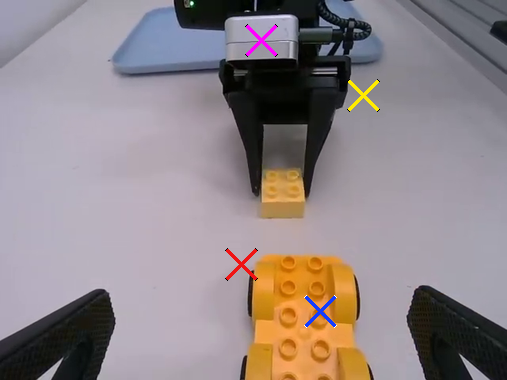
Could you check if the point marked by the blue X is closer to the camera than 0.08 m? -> Nope
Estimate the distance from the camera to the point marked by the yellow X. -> Roughly 0.364 m
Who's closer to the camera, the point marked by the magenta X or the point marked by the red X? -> The point marked by the magenta X
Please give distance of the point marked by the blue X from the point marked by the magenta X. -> Roughly 0.153 m
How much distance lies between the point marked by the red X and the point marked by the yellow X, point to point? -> Roughly 0.261 m
